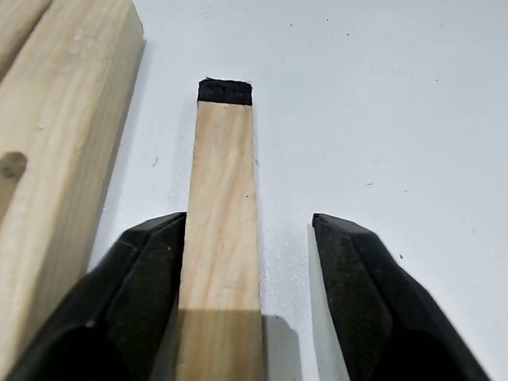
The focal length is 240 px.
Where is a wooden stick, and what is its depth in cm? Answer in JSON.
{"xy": [219, 313], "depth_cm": 7.4}
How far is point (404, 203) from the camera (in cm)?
11.1
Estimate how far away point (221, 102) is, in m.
0.108
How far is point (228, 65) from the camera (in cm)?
13.6
